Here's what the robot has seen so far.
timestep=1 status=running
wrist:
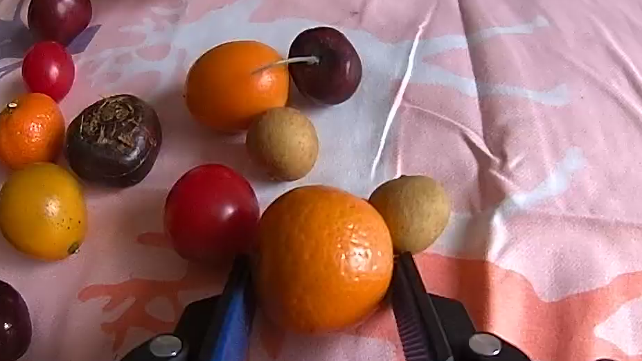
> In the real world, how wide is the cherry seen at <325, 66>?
roughly 1.1 inches
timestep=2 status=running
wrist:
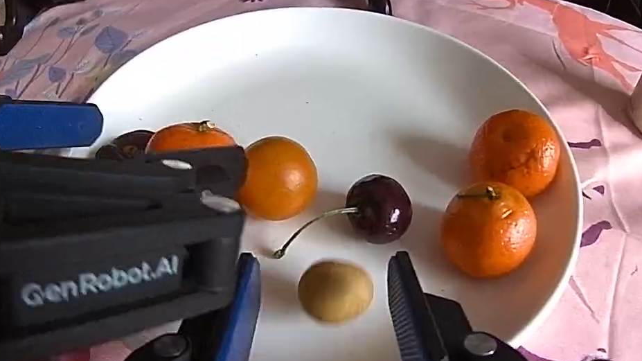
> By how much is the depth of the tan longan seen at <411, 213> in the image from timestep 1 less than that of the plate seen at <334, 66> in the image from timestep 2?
6.4 inches
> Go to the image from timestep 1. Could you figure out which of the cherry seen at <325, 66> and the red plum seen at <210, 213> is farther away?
the cherry
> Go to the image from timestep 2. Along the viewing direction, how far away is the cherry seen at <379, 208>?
roughly 6.8 inches
